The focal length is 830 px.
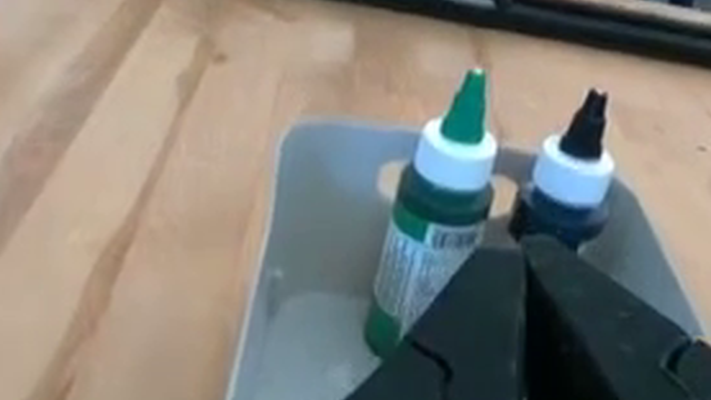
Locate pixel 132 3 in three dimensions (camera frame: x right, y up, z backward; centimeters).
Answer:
(-15.7, 14.0, -59.6)

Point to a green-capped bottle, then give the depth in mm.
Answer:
[435,229], 290 mm

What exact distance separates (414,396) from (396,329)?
0.252m

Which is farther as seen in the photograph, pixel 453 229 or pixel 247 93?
pixel 247 93

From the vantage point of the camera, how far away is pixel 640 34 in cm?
70.1

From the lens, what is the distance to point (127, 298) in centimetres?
34.3

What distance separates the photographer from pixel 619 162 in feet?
1.710

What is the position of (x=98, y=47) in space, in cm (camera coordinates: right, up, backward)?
(-15.8, 9.6, -52.7)

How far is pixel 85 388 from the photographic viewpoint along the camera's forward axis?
0.302 metres

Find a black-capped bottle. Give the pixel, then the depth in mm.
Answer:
[571,188], 291 mm

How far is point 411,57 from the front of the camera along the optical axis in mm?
608

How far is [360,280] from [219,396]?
7.7 cm

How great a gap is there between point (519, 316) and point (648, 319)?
1.2 cm

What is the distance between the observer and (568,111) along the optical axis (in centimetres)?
57.3

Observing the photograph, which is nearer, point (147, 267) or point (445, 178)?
point (445, 178)

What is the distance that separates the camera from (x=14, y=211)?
0.376 m

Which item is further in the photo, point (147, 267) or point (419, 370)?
point (147, 267)

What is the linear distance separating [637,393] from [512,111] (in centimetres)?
50.5

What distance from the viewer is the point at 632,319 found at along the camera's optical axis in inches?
3.09
